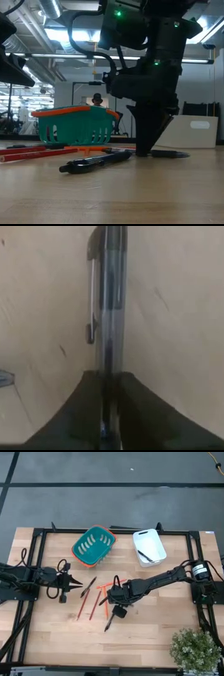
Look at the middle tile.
Query: In this picture, how far from the camera is the black pen near (108, 301)? Answer in a sentence.
Result: In this image, the depth of the black pen near (108, 301) is roughly 85 mm.
Query: Depth of point (198, 367) from the viewer? Answer in a sentence.
Result: In camera coordinates, point (198, 367) has a depth of 91 mm.
Query: For the log: distance between the black pen near (108, 301) and point (161, 412)? Answer in a sentence.
Result: The actual distance between the black pen near (108, 301) and point (161, 412) is close to 36 mm.
Query: Distance between point (79, 338) and point (121, 320) please
Answer in a sentence.
Result: Between point (79, 338) and point (121, 320), the distance is 15 mm.
Query: How far is point (145, 406) from me, looking through this camera? Answer in a sentence.
Result: The camera is separated from point (145, 406) by 76 mm.
Query: Depth reading at point (161, 412)? Answer in a sentence.
Result: The depth of point (161, 412) is 73 mm.
Query: Give me the range from the camera to point (202, 390). Answer in a sentence.
Result: From the lens, point (202, 390) is about 93 mm away.
Query: Find the distance between point (71, 265) and the camera. Answer in a sentence.
Result: By my estimate, point (71, 265) is 86 mm from the camera.
